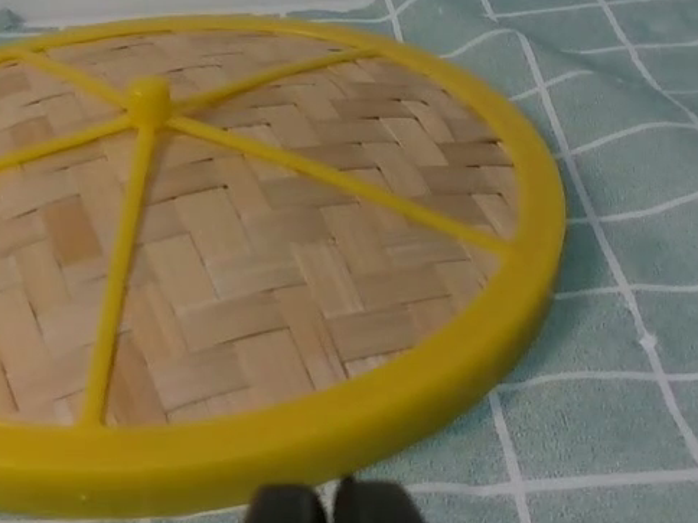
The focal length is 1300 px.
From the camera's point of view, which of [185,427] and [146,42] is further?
[146,42]

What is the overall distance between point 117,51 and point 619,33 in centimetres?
19.7

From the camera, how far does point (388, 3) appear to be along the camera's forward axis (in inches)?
21.71

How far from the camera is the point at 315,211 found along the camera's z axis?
37.4 cm

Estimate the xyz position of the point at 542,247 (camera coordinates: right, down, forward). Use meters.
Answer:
(0.053, -0.004, 0.365)

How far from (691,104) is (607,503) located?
8.06 inches

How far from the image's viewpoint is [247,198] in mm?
378

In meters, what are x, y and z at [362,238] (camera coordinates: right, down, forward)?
(0.004, -0.006, 0.366)

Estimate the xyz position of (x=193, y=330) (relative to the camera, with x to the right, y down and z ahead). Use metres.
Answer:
(-0.040, 0.018, 0.333)

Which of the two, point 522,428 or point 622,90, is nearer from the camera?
point 522,428

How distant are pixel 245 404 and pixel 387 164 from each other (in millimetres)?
110

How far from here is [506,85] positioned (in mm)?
475

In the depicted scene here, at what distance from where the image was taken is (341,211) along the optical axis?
0.375m

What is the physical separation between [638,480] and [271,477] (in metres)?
0.086

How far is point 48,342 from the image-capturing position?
0.329 meters

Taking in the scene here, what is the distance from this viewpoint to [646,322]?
36.3 centimetres

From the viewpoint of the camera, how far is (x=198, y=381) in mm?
319

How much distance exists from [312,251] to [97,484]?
0.310 ft

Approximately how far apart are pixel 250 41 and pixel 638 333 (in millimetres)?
183

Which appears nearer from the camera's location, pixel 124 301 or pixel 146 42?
pixel 124 301

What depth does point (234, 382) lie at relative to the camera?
1.046 ft
